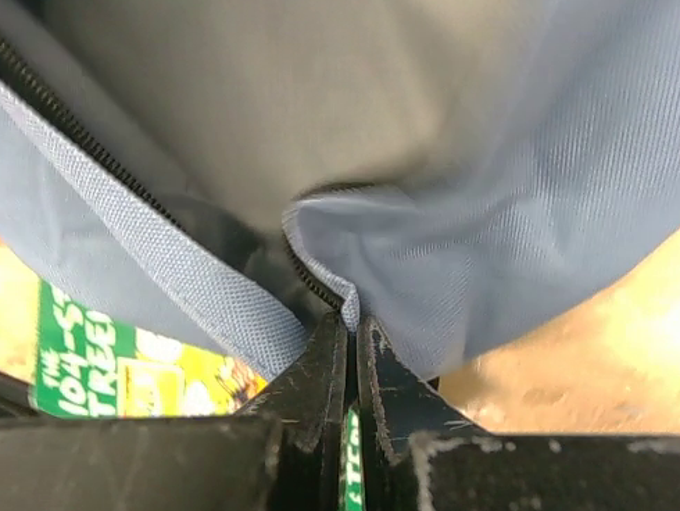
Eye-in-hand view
Please report the distance between the lens and pixel (10, 332). Measure in cm. Just the number. Answer: 33.3
Seen from the camera, which is farther off, pixel (368, 407) or pixel (607, 128)? Answer: pixel (607, 128)
Give an estimate of the distance between pixel (143, 363) and pixel (10, 332). Measure in cm. Just the number. Answer: 13.3
Camera distance of pixel (472, 260), in cm? Just the number. Answer: 17.1
